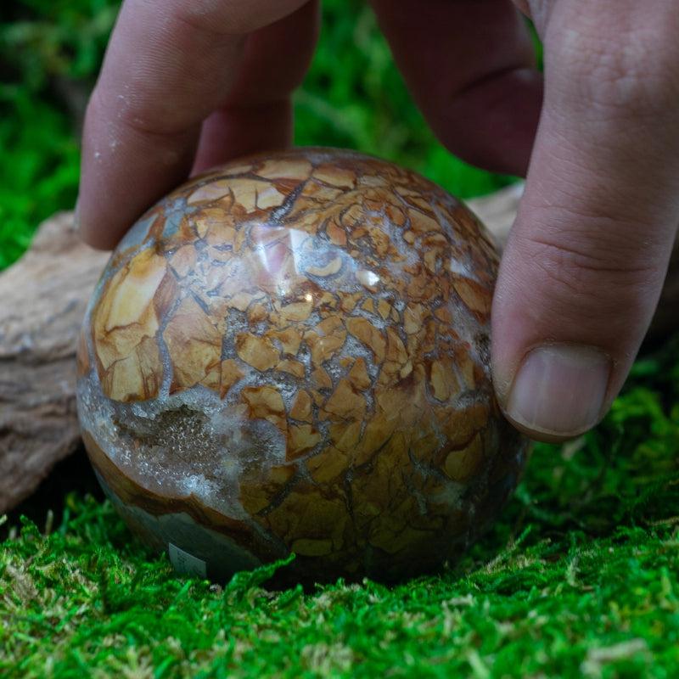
the polished stone sphere at (x=298, y=373) est. width:
7.0 cm
measured depth of the polished stone sphere at (x=298, y=373):
19.5 cm
